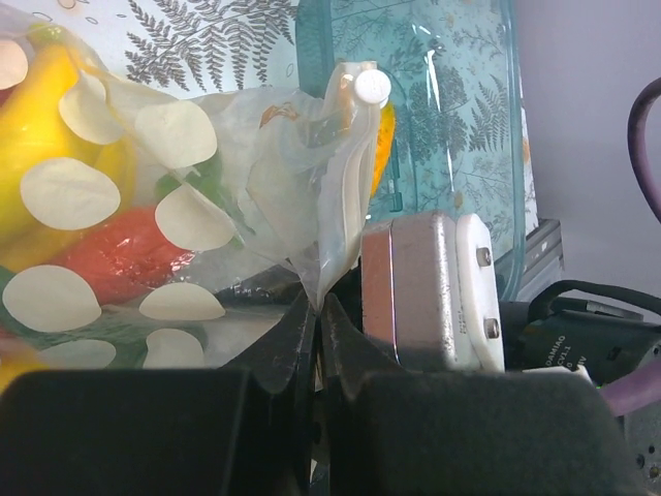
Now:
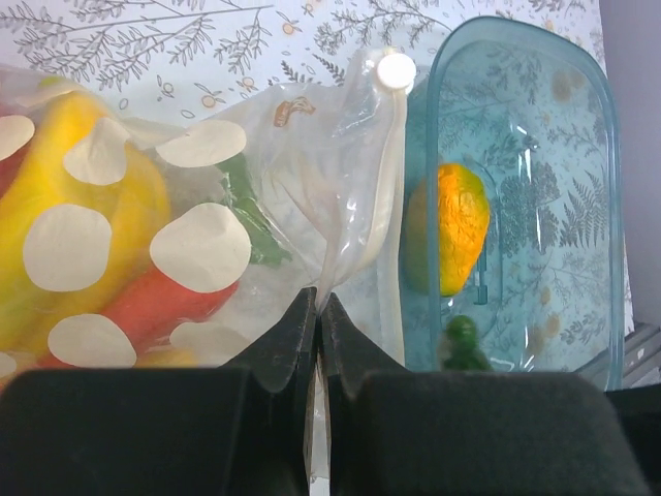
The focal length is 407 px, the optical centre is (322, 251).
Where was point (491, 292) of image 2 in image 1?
[406, 200]
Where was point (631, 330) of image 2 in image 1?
[536, 226]
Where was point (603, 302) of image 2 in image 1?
[511, 202]
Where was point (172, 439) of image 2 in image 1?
on the gripper
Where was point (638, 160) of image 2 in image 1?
[538, 63]
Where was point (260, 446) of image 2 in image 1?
on the gripper
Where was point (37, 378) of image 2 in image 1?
on the gripper
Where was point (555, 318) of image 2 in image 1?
hidden
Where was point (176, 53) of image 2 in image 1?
out of view
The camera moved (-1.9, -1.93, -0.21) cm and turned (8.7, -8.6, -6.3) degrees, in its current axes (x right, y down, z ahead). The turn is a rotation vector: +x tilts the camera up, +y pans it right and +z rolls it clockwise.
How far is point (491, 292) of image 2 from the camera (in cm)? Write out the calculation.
In image 1: (406, 200)
Lens distortion: small
Without the rotation = (406, 200) rotated by (-8.7, 8.6, 6.3) degrees = (473, 275)
Parallax in x = 473 - 491 = -18 px
Pixels from centre = 473 - 322 = 151 px
Depth = (focal length * move right - pixels from centre * move ahead) / parallax = (407 * (-1.9) - 151 * (-0.21)) / (-18) = (-773.3 - (-31.71)) / (-18) = -741.59 / (-18) = 41.2 cm
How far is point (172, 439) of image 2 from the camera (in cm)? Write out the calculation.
In image 1: it moves with the camera, so can't triangulate
Estimated depth ≈ 3.0 cm
